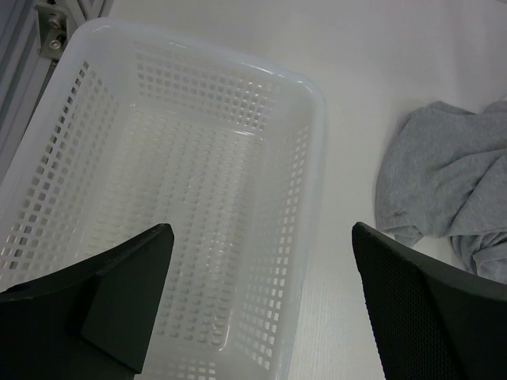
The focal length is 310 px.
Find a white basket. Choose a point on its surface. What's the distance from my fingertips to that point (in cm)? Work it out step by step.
Where the fingertips would meet: pixel (259, 230), depth ≈ 14.9 cm
White basket: pixel (313, 142), depth ≈ 32.2 cm
Forward = object depth - fingertip depth = 32.2 - 14.9 = 17.3 cm
Right of the fingertips ≈ 5.7 cm
Down from the fingertips ≈ -6.9 cm
Distance = sqrt(forward^2 + right^2 + down^2) = sqrt(17.3^2 + 5.7^2 + (-6.9)^2) = 19.5 cm
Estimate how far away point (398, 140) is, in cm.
45.6
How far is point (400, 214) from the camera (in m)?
0.417
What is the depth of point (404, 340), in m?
0.094
